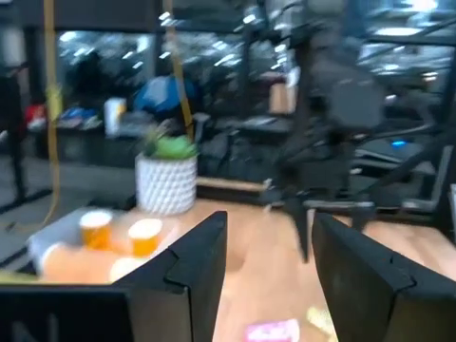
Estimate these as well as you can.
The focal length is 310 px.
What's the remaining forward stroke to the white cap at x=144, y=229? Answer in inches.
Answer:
approximately 12.8 inches
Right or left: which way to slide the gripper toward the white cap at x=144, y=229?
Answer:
left
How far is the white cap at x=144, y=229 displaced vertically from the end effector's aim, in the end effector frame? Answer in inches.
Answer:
down by 7.5 inches
